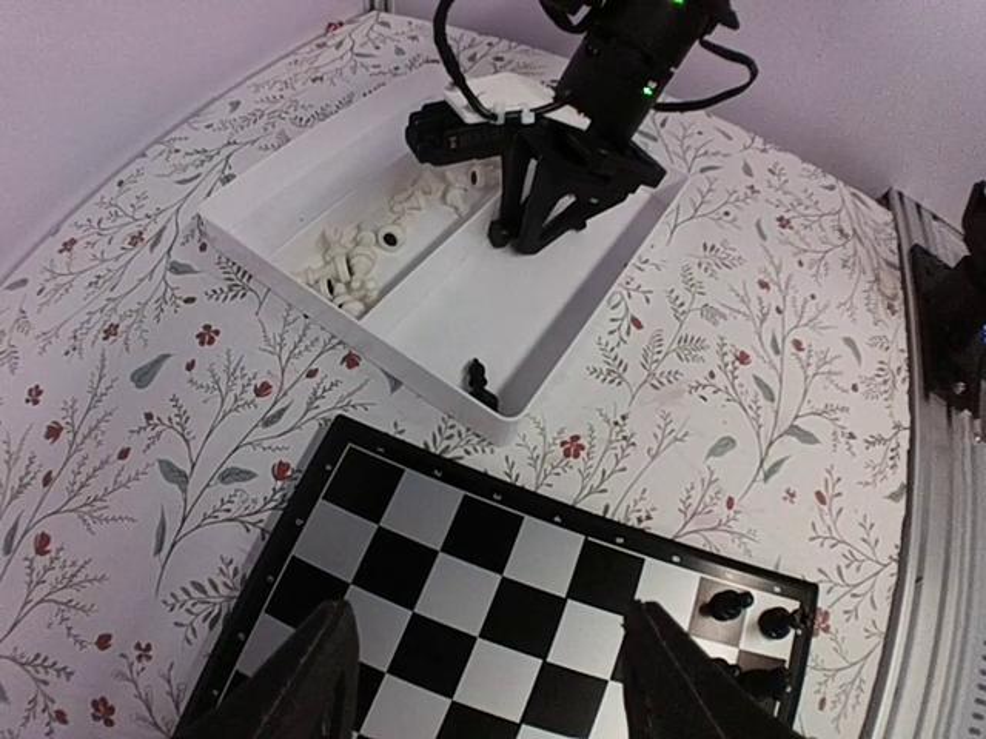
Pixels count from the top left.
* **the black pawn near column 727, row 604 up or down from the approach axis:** down
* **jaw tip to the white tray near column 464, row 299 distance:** 256 millimetres
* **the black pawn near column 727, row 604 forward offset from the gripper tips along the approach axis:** 88 millimetres
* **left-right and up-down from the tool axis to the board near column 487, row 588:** left by 1 millimetre, down by 105 millimetres
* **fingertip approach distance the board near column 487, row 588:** 98 millimetres
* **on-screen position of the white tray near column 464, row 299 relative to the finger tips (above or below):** above
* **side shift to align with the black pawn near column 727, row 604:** right by 118 millimetres
